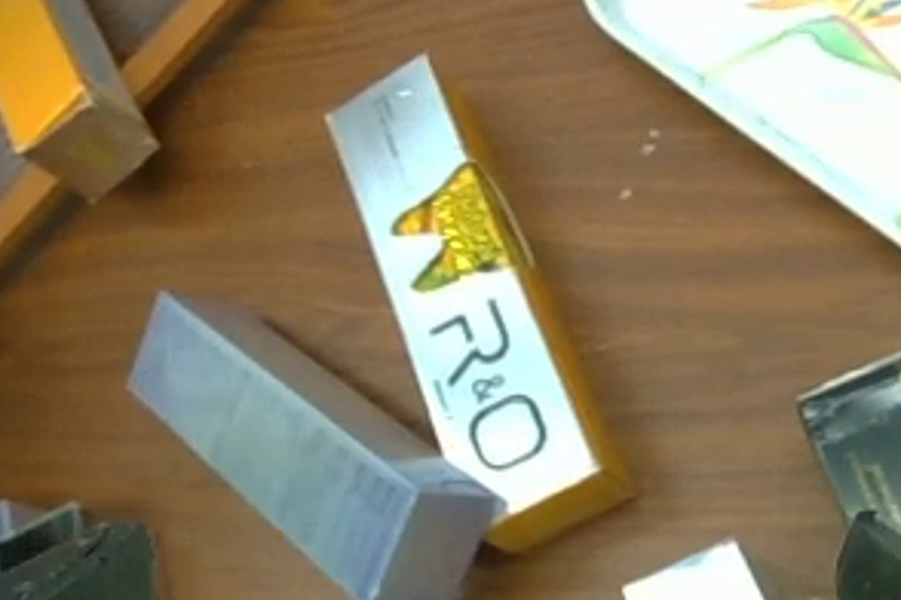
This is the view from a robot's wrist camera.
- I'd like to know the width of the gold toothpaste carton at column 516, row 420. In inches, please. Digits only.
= 2.1
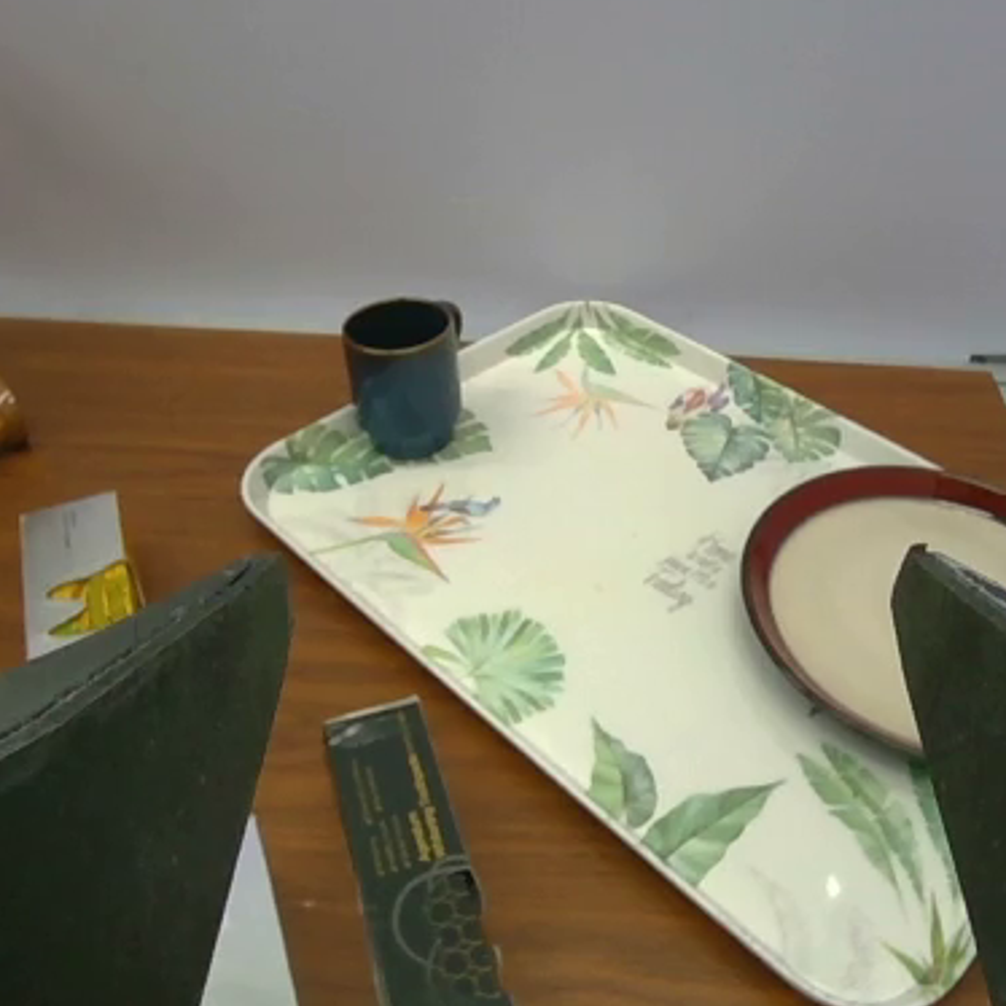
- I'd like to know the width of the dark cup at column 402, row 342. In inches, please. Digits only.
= 2.4
